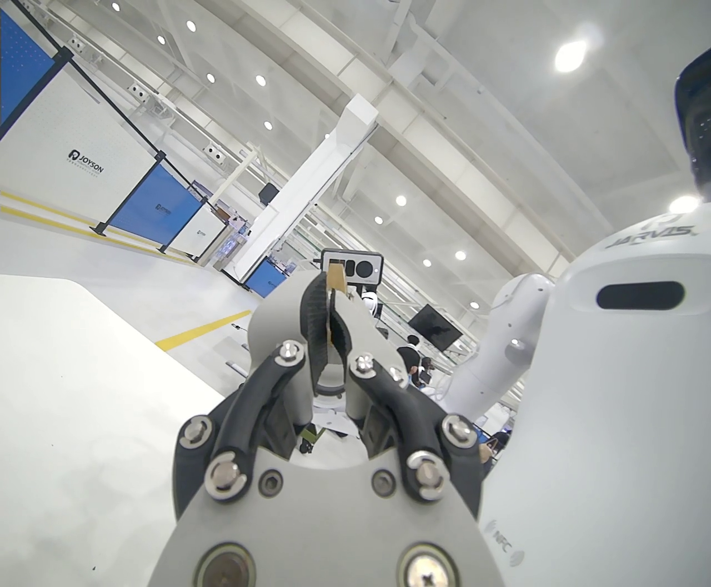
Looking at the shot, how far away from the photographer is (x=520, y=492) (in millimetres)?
207

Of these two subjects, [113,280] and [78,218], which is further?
[78,218]

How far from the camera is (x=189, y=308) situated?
2.958 meters

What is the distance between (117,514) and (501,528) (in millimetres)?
372

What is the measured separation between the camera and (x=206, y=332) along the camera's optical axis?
9.138 ft

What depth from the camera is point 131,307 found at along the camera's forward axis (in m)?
2.039

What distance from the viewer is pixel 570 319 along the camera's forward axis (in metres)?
0.256

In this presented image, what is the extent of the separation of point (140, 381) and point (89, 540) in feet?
0.935

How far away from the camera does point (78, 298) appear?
0.520m

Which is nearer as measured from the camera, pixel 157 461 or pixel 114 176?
pixel 157 461

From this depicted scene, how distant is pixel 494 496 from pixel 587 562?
0.086 metres

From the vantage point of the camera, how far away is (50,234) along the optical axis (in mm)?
1913

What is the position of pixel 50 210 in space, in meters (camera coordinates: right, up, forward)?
(-2.552, 0.769, 2.172)

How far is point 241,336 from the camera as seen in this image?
346.5 cm

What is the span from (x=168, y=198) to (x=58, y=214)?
4.385 feet

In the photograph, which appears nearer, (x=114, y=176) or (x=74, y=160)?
(x=74, y=160)

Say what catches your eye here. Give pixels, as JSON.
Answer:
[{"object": "key", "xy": [336, 276]}]

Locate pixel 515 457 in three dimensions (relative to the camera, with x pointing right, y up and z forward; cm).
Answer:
(16.8, -15.0, 23.7)
